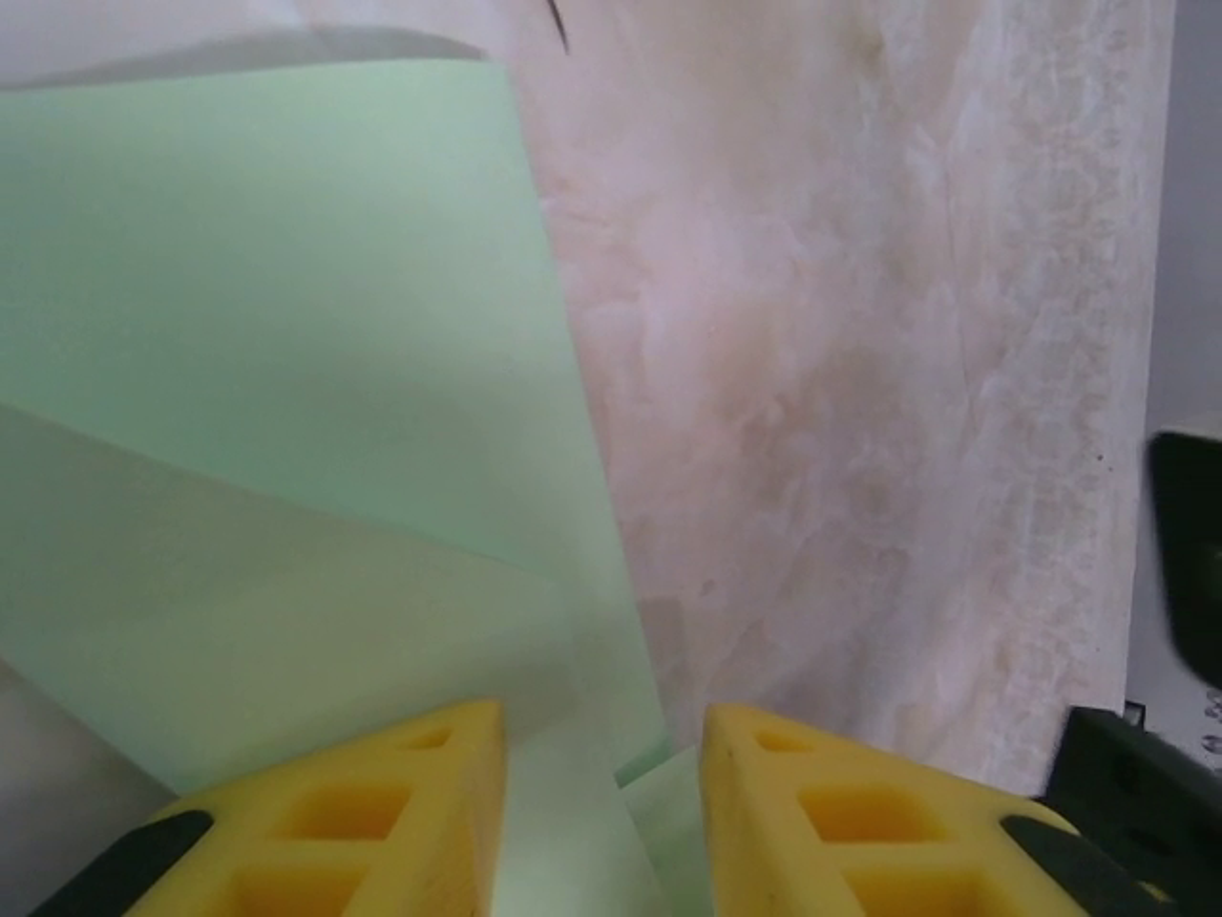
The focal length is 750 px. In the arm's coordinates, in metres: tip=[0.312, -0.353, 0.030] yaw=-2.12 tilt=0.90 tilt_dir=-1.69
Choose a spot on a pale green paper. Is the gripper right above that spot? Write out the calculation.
Pale green paper: at (277, 277)
Going straight down, the gripper lands at: (531, 708)
Error right in the picture ≈ -0.032 m
Error up in the picture ≈ 0.054 m
Picture right, in the arm's axes = (cos(yaw), sin(yaw)) = (cos(-2.12), sin(-2.12)) = (-0.522, -0.853)
Picture up, in the arm's axes = (-sin(yaw), cos(yaw)) = (0.853, -0.522)
Move = error right · picture right + error up · picture up = -0.032 · (-0.522, -0.853) + 0.054 · (0.853, -0.522) = (0.063, -0.001) m
New position = tip + move = (0.312, -0.353) + (0.063, -0.001) = (0.375, -0.354) m
Length of the move = √(0.063² + (-0.001)²) = 0.063 m
Lined up (within 0.02 m)? 0.063 ≥ 0.02, so no
